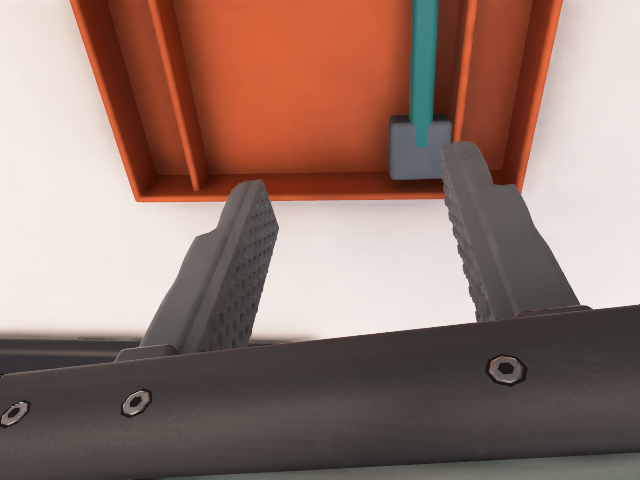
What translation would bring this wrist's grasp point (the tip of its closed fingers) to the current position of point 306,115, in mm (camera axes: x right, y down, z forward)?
(-16, -32, 30)

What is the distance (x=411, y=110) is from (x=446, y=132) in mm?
15

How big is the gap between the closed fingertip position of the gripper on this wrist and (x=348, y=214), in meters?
0.06

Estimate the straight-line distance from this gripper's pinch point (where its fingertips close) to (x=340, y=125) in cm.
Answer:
4.2

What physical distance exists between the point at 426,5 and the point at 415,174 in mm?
56

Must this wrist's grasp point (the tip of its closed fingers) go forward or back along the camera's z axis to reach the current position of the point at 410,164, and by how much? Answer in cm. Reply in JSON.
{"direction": "forward", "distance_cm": 2.2}

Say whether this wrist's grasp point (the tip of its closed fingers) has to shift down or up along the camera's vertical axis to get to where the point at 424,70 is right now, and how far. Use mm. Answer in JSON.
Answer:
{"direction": "up", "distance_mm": 41}

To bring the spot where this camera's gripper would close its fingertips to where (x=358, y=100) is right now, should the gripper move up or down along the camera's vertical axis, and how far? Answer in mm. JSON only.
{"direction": "up", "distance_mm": 36}

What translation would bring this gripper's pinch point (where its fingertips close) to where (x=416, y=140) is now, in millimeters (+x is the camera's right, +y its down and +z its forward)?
(24, -19, 17)

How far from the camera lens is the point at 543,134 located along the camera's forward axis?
0.595ft

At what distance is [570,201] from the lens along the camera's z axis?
7.76 inches

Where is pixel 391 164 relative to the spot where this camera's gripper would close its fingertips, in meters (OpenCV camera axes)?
(0.016, -0.012, 0.023)

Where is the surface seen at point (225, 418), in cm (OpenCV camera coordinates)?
(-1.2, 2.3, 6.1)

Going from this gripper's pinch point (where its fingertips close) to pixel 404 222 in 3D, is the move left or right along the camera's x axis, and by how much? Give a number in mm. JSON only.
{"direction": "right", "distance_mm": 27}

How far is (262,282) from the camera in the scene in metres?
0.14

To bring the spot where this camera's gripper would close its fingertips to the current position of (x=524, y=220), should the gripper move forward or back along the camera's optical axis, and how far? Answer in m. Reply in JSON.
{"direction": "back", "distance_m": 0.051}

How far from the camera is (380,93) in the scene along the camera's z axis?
0.17m

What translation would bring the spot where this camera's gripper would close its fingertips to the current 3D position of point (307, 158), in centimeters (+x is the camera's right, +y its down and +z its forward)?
(-1.6, -1.7, 4.0)

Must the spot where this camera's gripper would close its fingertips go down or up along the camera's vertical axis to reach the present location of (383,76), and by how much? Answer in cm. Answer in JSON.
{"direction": "up", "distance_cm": 4.3}

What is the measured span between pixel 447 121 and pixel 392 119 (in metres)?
0.02
